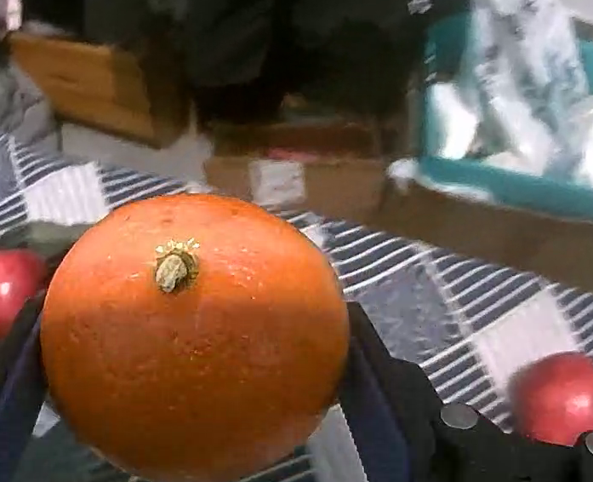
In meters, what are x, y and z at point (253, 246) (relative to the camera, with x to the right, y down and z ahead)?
(-0.008, 0.001, 0.097)

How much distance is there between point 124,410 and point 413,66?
0.611m

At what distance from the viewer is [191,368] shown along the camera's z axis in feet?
0.281

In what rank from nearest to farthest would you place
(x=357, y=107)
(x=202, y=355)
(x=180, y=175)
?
(x=202, y=355)
(x=357, y=107)
(x=180, y=175)

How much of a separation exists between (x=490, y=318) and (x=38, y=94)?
0.910 m

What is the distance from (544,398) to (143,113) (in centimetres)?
80.4

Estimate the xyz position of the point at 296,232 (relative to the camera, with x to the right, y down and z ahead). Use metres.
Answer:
(0.000, -0.002, 0.107)

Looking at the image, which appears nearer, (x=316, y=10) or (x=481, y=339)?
(x=481, y=339)

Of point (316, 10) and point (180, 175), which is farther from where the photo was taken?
point (180, 175)

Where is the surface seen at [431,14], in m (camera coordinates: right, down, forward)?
(0.176, -0.269, 0.590)

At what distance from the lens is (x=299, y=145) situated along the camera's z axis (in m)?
0.805

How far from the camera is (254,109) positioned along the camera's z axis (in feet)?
2.851

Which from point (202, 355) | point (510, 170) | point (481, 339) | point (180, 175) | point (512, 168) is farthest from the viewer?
point (180, 175)

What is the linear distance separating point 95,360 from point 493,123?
1.823ft

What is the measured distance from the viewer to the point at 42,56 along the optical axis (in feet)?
2.837

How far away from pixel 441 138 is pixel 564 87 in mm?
165

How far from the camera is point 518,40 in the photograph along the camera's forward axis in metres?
0.480

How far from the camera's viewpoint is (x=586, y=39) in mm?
648

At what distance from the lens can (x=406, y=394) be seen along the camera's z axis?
0.293 feet

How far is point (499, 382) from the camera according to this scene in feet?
1.156

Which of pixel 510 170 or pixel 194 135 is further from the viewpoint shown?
pixel 194 135

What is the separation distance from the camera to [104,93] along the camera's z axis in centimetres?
88.5

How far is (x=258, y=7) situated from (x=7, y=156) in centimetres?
32.2
